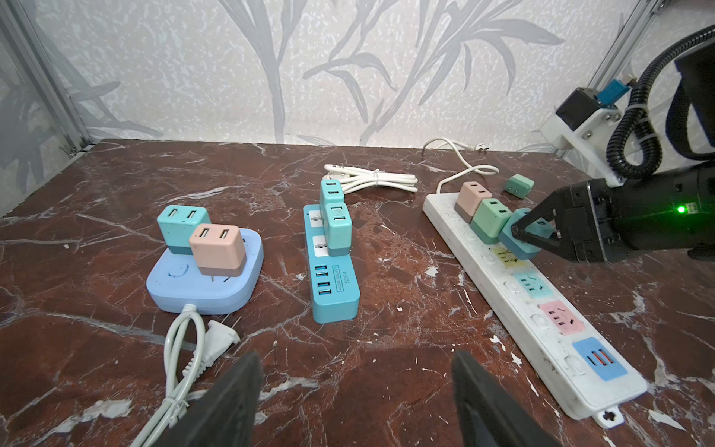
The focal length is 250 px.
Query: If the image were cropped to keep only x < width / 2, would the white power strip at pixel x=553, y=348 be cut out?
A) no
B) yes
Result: B) yes
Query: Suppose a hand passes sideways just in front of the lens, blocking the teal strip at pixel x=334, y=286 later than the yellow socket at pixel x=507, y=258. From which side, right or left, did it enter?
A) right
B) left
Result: A) right
